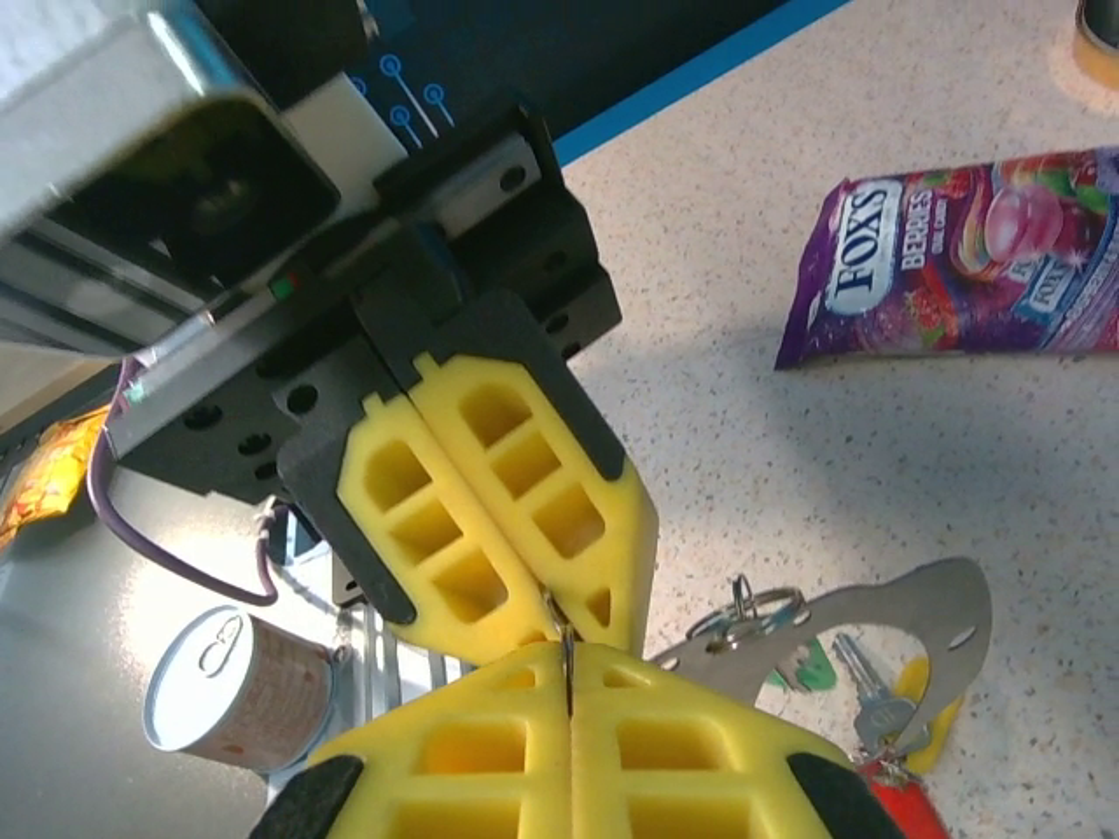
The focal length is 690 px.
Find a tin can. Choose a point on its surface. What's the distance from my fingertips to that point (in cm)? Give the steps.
Where the fingertips would meet: at (572, 680), depth ≈ 9.3 cm
Tin can: at (238, 689), depth ≈ 33.2 cm
Forward = object depth - fingertip depth = 33.2 - 9.3 = 23.9 cm
Right of the fingertips ≈ -15.9 cm
Down from the fingertips ≈ 9.4 cm
Total distance = √(forward² + right² + down²) = √(23.9² + (-15.9)² + 9.4²) = 30.2 cm
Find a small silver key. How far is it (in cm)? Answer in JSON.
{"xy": [871, 689], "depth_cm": 26.7}
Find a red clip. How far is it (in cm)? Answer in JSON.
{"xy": [899, 794], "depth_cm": 24.5}
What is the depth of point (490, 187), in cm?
13.6
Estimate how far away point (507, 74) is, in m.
0.618
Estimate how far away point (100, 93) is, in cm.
6.5
